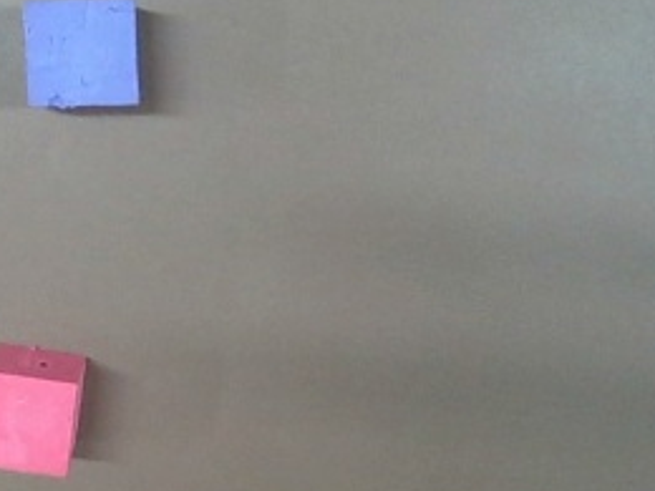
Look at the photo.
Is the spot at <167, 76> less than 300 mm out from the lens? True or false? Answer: False
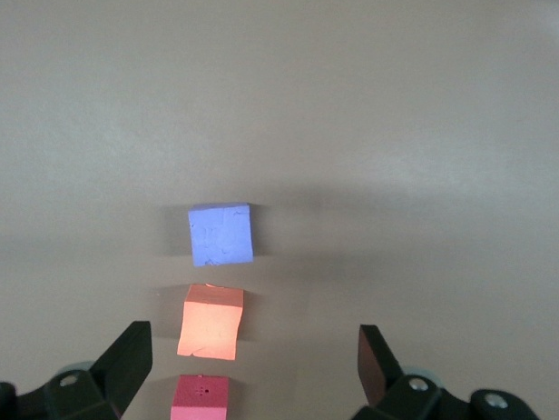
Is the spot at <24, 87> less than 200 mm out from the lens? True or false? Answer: False
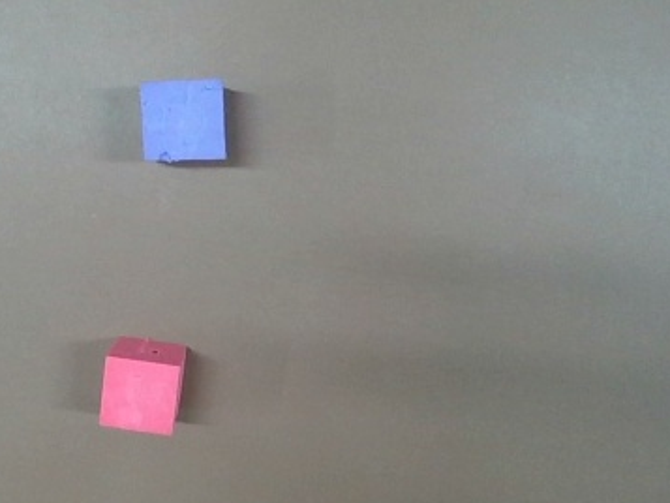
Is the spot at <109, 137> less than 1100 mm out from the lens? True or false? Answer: True
